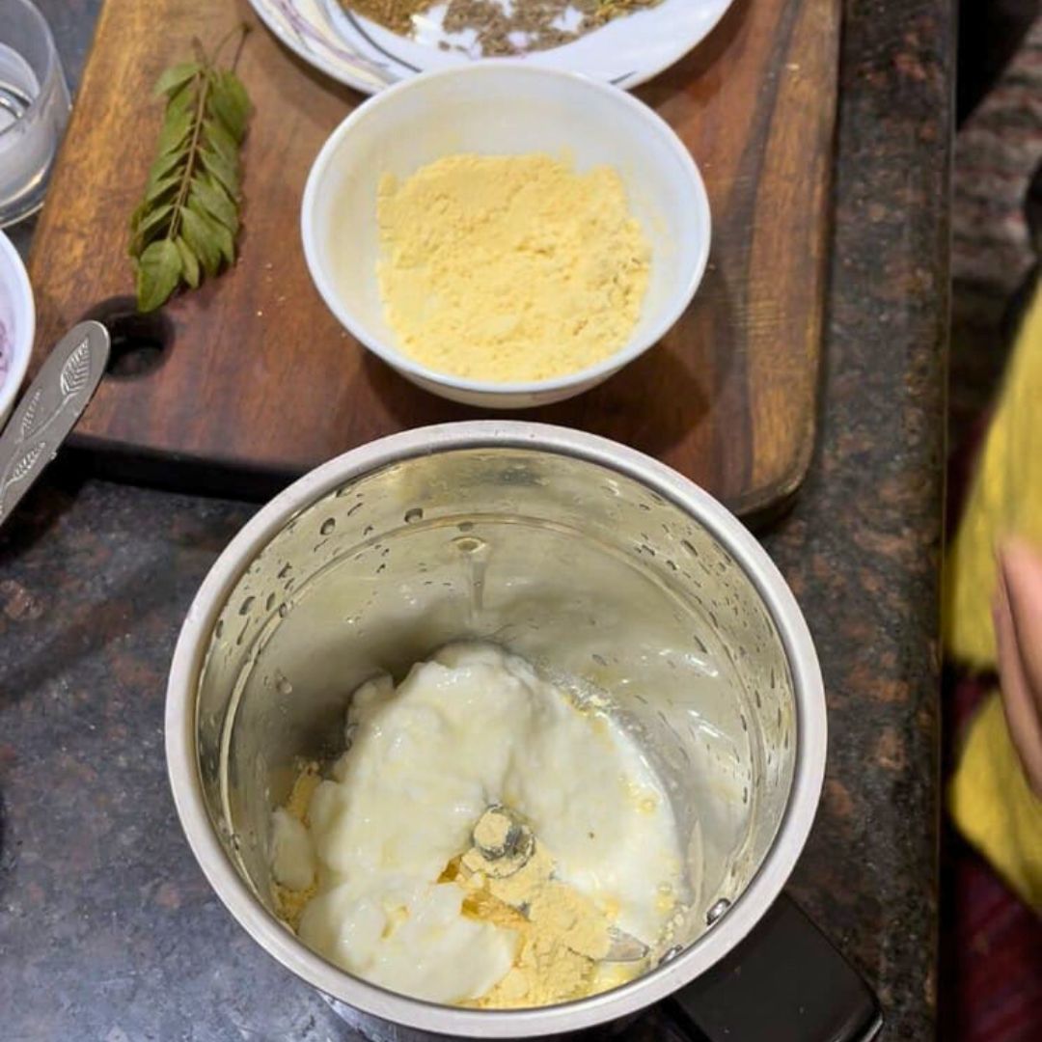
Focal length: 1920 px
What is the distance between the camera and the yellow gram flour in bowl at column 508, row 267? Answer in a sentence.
I'd estimate 569 mm.

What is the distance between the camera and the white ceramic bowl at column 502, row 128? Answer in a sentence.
I'd estimate 587 mm.

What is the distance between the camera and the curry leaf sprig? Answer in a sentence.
I'd estimate 568 mm.

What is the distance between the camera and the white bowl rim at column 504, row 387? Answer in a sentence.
I'd estimate 523 mm.

